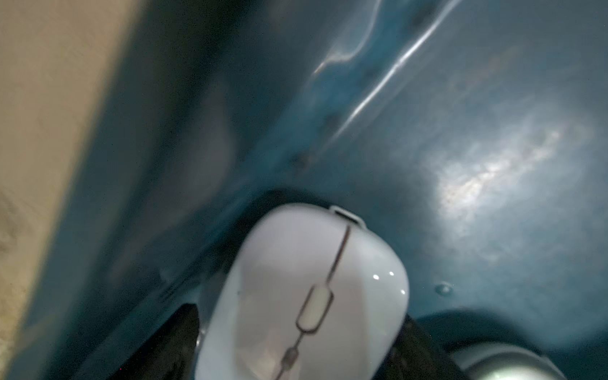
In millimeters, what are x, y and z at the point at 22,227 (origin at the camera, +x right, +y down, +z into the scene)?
(-131, 16, 107)

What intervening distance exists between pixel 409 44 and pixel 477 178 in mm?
41

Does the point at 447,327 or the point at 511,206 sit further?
the point at 447,327

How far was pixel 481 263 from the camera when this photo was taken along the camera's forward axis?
0.273ft

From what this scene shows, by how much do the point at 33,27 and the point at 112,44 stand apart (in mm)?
28

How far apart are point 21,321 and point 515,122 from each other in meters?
0.249

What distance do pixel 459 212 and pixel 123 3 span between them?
0.116 m

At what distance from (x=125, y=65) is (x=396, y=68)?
0.272 feet

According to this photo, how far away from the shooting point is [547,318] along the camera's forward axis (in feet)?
0.287

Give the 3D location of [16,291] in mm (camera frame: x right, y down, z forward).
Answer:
(-157, 52, 127)

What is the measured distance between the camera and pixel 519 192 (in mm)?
73

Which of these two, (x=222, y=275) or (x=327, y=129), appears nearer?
(x=327, y=129)

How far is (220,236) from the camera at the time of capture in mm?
96

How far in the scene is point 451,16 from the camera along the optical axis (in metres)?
0.059

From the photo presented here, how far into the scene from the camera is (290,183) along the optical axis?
0.270ft

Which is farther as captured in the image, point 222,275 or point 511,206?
point 222,275

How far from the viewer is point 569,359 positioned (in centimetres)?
9.3

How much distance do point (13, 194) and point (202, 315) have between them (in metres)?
0.096

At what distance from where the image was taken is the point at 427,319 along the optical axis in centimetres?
9.6

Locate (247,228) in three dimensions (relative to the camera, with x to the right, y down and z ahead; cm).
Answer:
(-2.2, 1.3, 9.2)

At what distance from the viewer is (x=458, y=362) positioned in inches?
3.67
